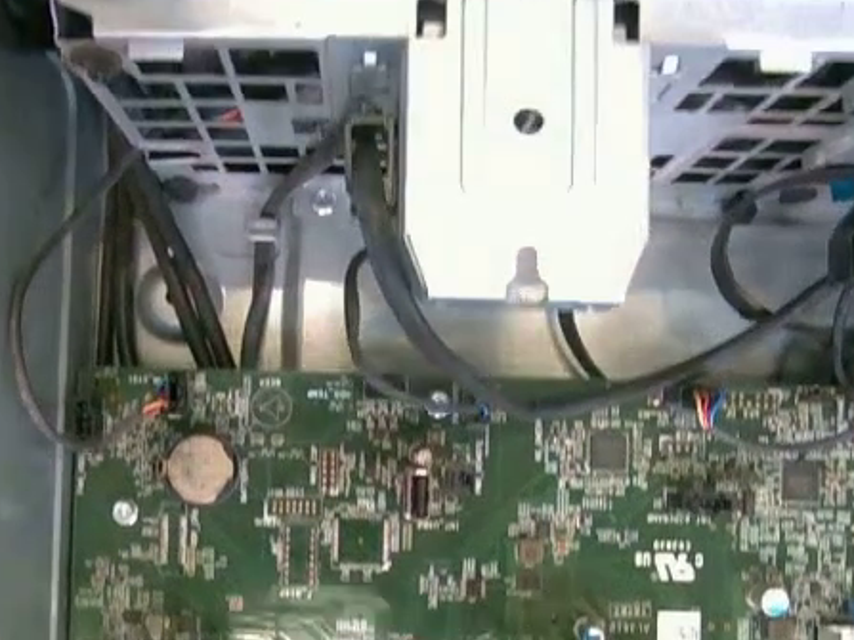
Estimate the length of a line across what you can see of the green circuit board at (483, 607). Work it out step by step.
Physical span ≈ 22.7 cm
Endpoints: (71, 584), (826, 627)
Apparent span = √((826 - 71)² + (627 - 584)²) = 756 px
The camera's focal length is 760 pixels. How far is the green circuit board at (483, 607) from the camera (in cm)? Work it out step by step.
Depth = focal length · physical span / apparent span = 760 · 22.7 / 756 = 22.8 cm
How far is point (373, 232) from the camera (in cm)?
16.0
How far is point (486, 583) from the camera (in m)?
0.228
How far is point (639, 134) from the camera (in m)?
0.149
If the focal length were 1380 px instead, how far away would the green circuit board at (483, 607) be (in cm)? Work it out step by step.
Depth = focal length · physical span / apparent span = 1380 · 22.7 / 756 = 41.4 cm
